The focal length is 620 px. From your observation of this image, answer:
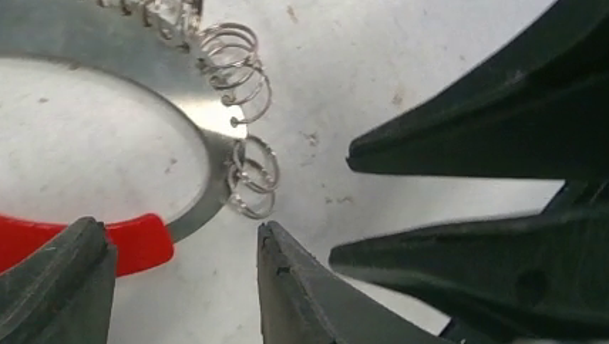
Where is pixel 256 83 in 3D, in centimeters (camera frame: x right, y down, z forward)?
(-1.9, -3.4, 23.6)

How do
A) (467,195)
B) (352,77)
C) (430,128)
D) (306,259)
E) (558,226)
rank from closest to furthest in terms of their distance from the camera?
(306,259), (558,226), (430,128), (352,77), (467,195)

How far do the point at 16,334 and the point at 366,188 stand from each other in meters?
0.203

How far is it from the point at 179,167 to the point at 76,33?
57 millimetres

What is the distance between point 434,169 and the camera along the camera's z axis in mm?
210

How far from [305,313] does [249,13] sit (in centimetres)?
17.1

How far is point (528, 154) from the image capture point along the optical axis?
7.56 inches

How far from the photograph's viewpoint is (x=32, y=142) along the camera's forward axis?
177 mm

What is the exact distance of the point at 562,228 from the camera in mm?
137

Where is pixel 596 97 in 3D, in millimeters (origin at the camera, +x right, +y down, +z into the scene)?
(69, -18, 161)

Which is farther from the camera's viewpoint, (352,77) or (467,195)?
(467,195)

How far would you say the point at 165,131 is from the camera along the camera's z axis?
20.8cm

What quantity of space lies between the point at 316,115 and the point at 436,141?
7.2 cm

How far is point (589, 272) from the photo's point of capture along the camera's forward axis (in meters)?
0.128

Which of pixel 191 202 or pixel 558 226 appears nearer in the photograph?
pixel 558 226

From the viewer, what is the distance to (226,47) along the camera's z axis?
228 millimetres

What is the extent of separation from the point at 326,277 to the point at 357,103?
17.2 cm

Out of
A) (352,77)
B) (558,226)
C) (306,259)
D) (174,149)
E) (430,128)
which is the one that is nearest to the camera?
(306,259)

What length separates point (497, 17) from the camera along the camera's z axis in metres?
0.344

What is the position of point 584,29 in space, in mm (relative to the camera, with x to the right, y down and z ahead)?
(60, -31, 146)

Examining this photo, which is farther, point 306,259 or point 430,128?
point 430,128

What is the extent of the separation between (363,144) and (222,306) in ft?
0.243

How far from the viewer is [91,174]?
18.8cm
